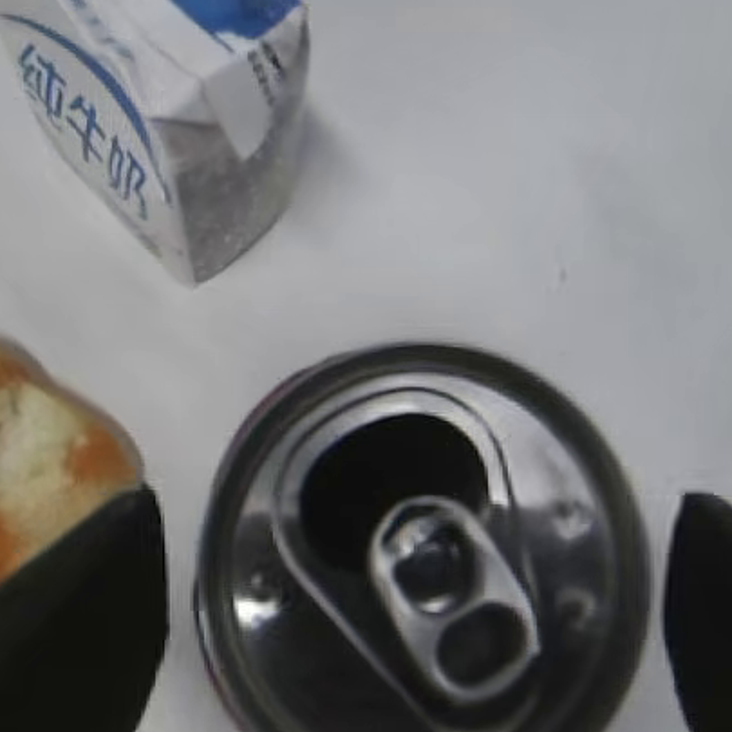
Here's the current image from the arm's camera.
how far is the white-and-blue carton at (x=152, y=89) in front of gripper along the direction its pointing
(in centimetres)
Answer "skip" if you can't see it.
8.1
